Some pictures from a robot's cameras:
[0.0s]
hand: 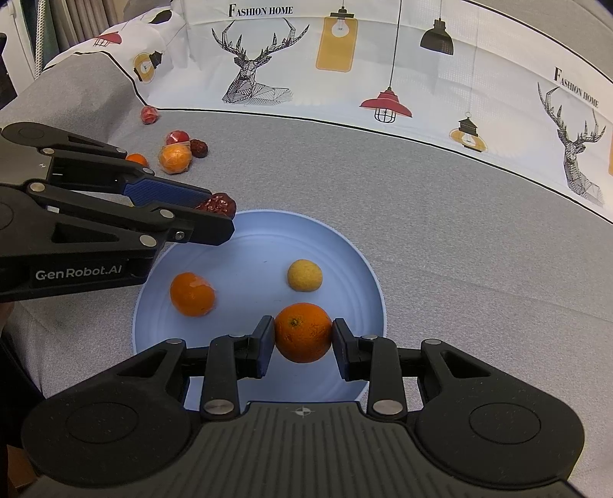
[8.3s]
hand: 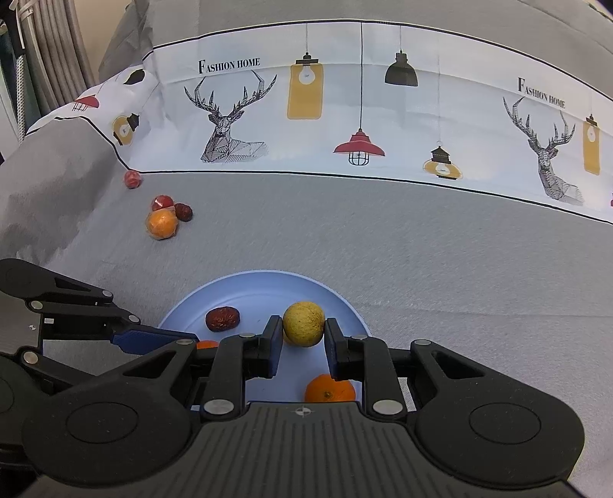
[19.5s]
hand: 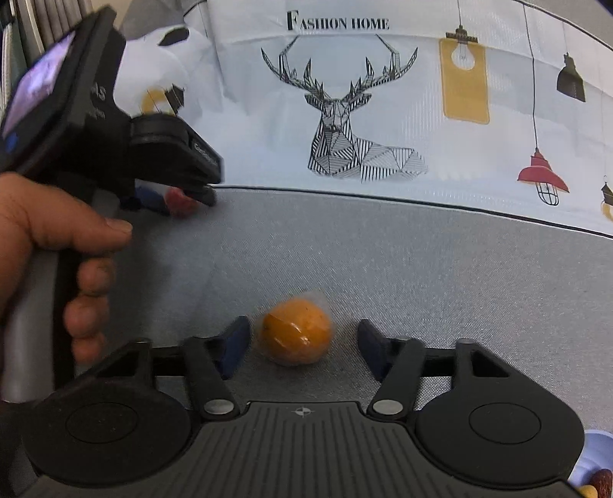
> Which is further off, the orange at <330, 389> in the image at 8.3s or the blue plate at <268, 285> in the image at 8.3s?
The blue plate.
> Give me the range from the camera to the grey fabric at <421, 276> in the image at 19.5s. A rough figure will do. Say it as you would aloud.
One hundred ninety-seven millimetres.
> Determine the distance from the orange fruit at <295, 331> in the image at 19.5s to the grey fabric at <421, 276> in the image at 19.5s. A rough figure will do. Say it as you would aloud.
One hundred five millimetres.
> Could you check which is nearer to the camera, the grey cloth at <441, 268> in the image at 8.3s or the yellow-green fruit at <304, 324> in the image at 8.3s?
The yellow-green fruit.
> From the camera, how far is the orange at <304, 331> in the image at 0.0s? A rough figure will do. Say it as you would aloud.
One hundred forty-five millimetres.
